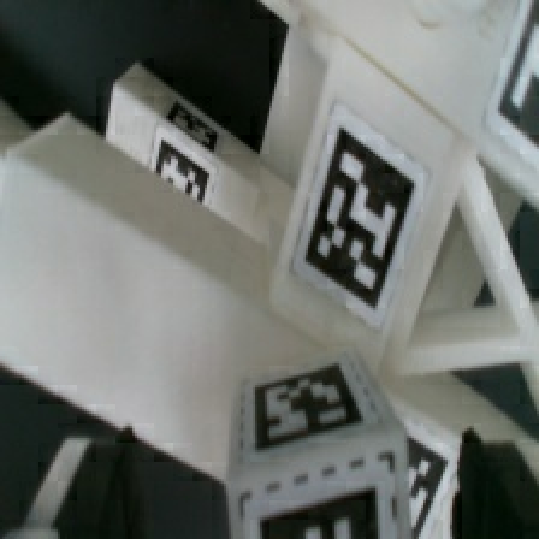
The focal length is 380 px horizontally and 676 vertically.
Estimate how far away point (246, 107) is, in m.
0.179
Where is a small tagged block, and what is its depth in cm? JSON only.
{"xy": [318, 451], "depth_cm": 6.5}
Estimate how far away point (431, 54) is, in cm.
8.4
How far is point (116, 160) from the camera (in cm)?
10.4
